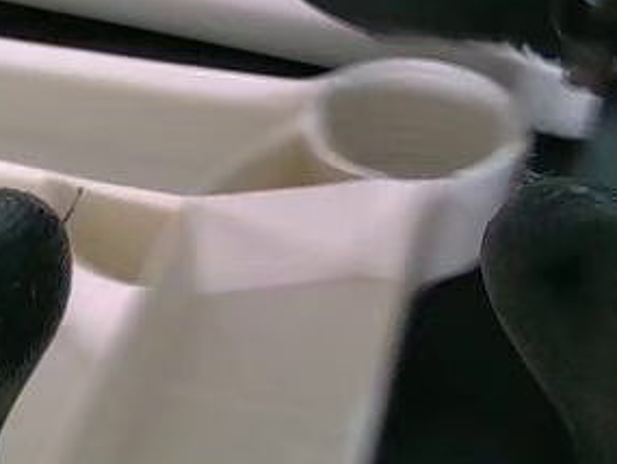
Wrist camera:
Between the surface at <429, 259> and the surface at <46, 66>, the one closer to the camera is the surface at <429, 259>.
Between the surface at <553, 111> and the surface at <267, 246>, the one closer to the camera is the surface at <267, 246>.
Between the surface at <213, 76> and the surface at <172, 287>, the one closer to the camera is the surface at <172, 287>.
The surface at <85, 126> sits 0.252 meters from the camera.
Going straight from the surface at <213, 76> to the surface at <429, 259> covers 0.084 meters.
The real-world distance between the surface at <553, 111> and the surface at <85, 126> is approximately 0.139 meters.
